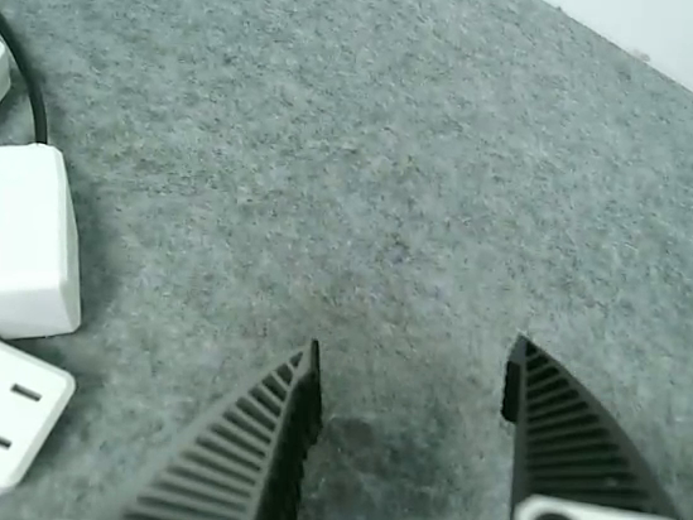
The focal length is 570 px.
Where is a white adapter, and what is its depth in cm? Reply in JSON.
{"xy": [27, 235], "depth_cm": 14.7}
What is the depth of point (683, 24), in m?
0.42
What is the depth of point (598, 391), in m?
0.25
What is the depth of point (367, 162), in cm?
25.6
